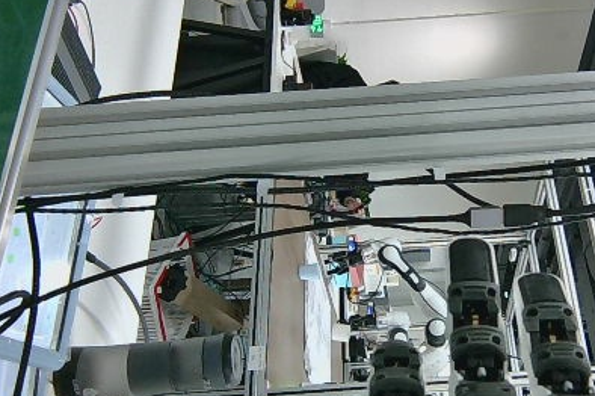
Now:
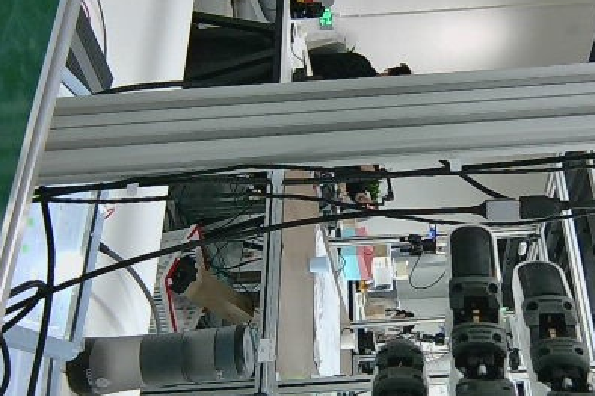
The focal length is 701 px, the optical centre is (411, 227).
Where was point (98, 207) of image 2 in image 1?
[85, 217]
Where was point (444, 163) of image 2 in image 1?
[430, 172]
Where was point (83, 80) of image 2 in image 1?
[71, 90]
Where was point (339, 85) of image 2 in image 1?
[323, 95]
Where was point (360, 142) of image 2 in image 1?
[344, 152]
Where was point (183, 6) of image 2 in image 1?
[172, 15]
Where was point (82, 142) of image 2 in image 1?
[67, 153]
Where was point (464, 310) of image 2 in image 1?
moved
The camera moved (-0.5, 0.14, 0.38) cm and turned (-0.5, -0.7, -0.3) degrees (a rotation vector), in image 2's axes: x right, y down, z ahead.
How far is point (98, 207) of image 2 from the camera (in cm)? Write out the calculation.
In image 1: (85, 217)
Lens distortion: small
Corrected for the turn = (85, 217) rotated by (0.5, 0.7, 0.3) degrees = (95, 209)
Shift in x = 95 - 98 = -3 px, too small to triangulate
Depth ≈ 85.9 cm
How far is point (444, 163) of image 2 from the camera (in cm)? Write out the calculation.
In image 1: (430, 172)
Lens distortion: small
Corrected for the turn = (430, 172) rotated by (0.5, 0.7, 0.3) degrees = (439, 166)
Shift in x = 439 - 444 = -5 px, too small to triangulate
Depth ≈ 54.0 cm
